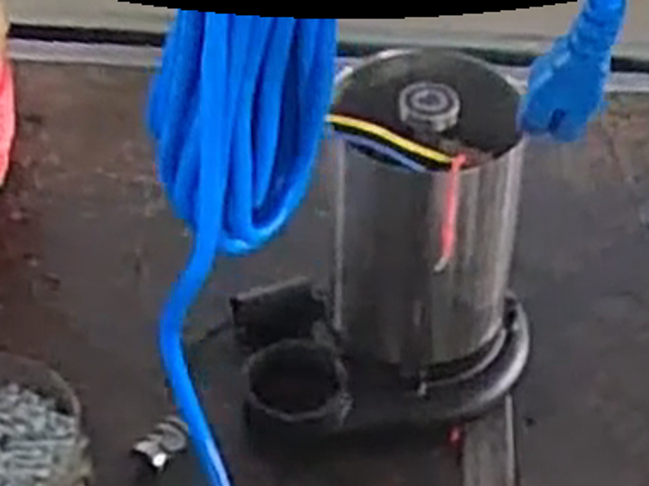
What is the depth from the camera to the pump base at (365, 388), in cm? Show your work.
Opposite edges: (246, 358), (524, 371)
Actual size parallel to the image plane ≈ 19.4 cm
Apparent size = √((524 - 246)² + (371 - 358)²) = 278 px
Focal length ≈ 1240 px
Distance = focal length · actual size / apparent size = 1240 · 19.4 / 278 = 86.5 cm
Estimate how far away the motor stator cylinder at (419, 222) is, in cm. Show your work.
Opposite edges: (427, 47), (429, 370)
Actual size parallel to the image plane ≈ 20.4 cm
Apparent size = √((429 - 427)² + (370 - 47)²) = 323 px
Distance = focal length · actual size / apparent size = 1240 · 20.4 / 323 = 78.3 cm
